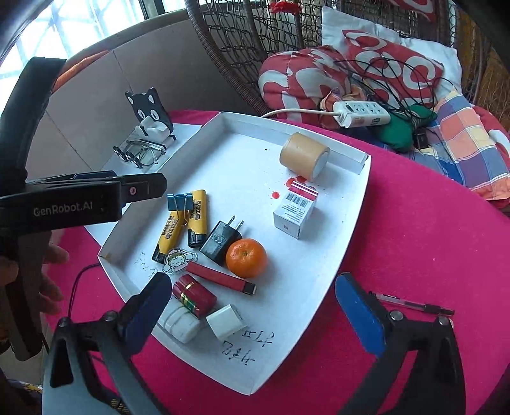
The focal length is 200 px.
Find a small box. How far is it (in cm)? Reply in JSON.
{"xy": [295, 212], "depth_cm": 19.8}
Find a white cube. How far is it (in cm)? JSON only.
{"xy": [225, 321], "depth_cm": 16.2}
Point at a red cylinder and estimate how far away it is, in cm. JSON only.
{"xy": [193, 295], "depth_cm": 17.6}
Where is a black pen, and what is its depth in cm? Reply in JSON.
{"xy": [411, 303], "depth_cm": 15.3}
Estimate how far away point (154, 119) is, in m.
0.312
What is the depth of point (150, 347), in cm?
17.3
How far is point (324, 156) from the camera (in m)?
0.225
